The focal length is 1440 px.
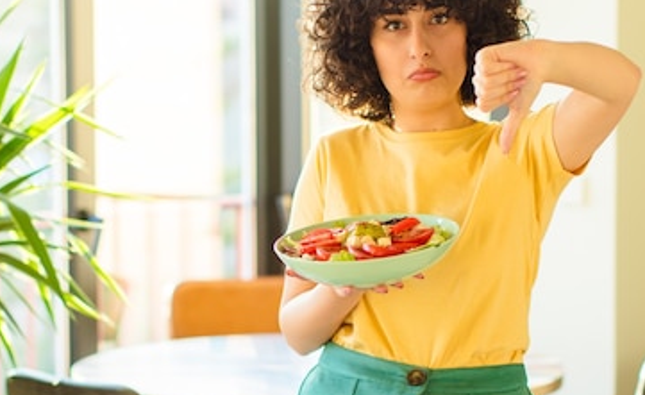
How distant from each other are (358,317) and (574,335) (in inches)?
99.7

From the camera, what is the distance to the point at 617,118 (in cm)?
156

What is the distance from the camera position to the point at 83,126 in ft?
12.4

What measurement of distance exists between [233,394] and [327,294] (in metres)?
1.07

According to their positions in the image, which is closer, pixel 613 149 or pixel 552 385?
pixel 552 385

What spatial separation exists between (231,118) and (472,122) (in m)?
3.10

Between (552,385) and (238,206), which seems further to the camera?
(238,206)

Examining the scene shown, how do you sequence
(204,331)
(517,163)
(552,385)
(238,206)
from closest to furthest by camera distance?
(517,163) → (552,385) → (204,331) → (238,206)

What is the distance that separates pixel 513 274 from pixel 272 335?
2.04 metres

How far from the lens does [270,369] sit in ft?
9.92

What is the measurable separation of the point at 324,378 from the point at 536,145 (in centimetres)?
37

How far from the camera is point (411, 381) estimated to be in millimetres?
1611

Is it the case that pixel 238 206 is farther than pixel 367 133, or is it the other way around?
pixel 238 206

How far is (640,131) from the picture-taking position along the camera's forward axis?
4133mm

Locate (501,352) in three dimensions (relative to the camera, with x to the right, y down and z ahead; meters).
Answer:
(0.20, 0.17, 1.62)

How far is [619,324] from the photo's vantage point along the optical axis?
4.04 m

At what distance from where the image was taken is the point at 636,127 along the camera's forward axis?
4.11 meters

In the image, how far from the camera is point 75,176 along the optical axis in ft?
12.4

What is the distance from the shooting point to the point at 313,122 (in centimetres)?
475

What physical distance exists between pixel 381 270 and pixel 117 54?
10.2 feet

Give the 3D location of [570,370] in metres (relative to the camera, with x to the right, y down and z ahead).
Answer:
(0.71, 0.50, 4.12)

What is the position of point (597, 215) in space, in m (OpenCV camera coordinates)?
(0.77, 0.05, 4.05)

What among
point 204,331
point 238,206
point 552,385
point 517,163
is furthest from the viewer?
point 238,206
